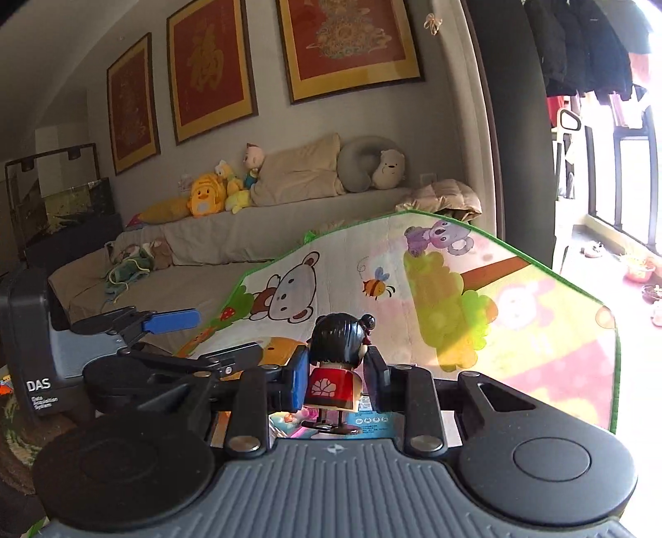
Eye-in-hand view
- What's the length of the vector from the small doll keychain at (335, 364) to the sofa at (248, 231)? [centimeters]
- Roughly 150.4 centimeters
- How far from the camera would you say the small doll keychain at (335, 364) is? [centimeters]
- Roughly 12.7 centimeters
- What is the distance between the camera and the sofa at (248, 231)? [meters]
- Roughly 1.534 meters
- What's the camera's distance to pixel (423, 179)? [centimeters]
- Roughly 135.9 centimeters
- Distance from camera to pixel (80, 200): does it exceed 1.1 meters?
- Yes
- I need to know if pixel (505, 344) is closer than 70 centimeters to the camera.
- Yes
